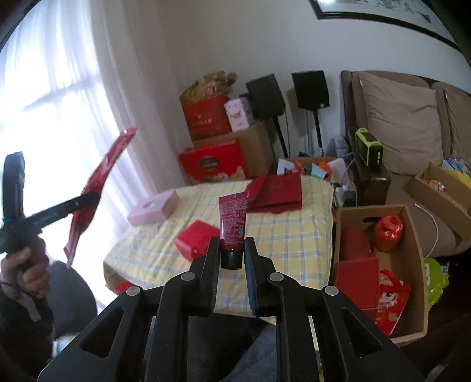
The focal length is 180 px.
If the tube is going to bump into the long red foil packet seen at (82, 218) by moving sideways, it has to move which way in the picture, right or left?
Left

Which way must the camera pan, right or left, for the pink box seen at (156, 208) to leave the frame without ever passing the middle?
Right

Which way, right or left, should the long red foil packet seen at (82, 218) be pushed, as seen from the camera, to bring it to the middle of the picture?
Right

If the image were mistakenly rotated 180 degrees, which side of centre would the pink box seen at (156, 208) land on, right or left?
Right

